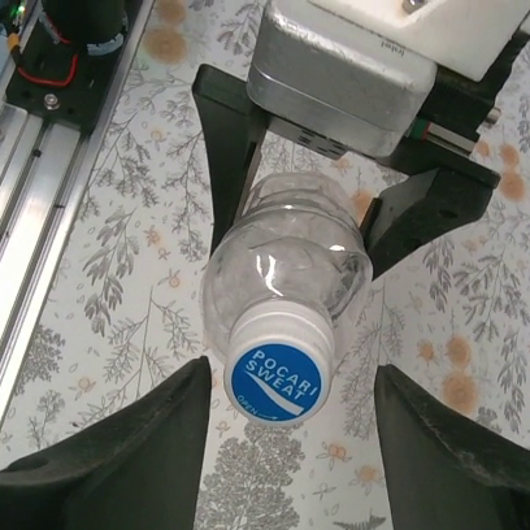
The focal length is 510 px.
If the items were numbered upward starting from the bottom of the picture, which of the bottle at column 289, row 273 or the white cap at column 279, row 356 gets the smaller number?
The white cap.
Were the photo printed and hung upside down on a wall, which of the bottle at column 289, row 273 or the white cap at column 279, row 356 would be seen nearer the floor?
The bottle.
